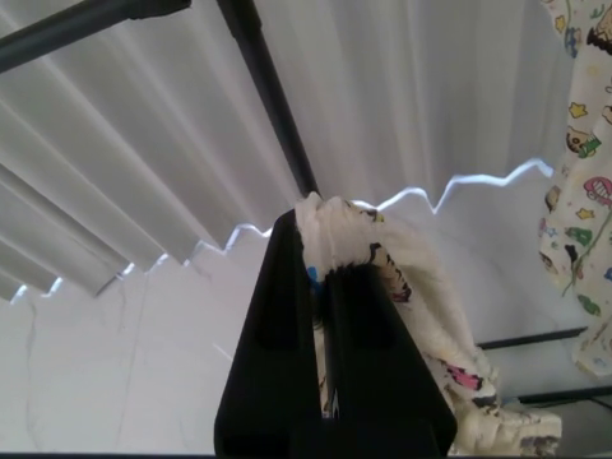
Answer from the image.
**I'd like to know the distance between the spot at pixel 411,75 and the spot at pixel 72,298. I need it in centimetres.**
Roughly 145 cm

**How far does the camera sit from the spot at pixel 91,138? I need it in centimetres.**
Roughly 105 cm

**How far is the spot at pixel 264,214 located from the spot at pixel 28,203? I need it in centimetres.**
Roughly 75 cm

